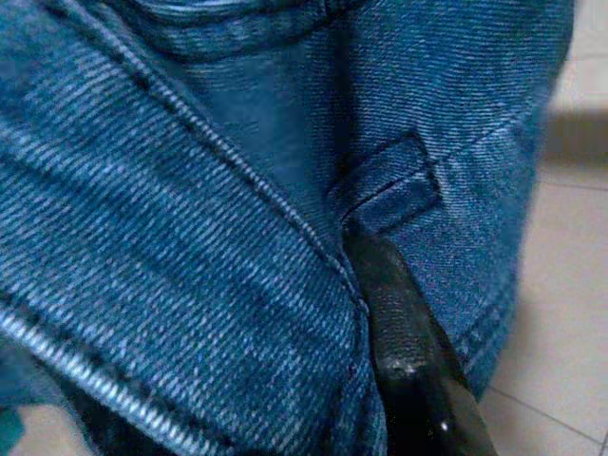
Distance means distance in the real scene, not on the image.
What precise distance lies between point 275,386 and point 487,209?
2.81 inches

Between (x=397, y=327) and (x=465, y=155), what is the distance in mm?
53

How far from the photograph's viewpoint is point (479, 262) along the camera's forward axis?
101 millimetres

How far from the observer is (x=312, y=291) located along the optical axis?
2.42 inches

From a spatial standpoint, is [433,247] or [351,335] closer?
[351,335]

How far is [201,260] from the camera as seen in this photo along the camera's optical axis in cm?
5.9

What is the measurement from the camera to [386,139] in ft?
0.306

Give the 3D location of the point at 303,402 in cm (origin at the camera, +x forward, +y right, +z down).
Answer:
(5.7, 0.0, 2.6)

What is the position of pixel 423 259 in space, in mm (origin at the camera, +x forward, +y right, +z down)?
(97, 30, 9)

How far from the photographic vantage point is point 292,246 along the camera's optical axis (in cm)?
6.2

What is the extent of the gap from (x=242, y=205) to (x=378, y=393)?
0.036 meters

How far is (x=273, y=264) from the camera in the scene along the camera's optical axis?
0.060 m

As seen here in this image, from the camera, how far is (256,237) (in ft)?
0.199

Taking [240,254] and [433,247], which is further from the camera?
[433,247]

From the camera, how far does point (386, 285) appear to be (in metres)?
0.068

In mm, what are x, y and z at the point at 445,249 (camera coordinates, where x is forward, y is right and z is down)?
(98, 36, 6)

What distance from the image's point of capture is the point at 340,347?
60 mm

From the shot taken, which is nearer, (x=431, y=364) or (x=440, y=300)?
(x=431, y=364)

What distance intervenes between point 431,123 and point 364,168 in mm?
20
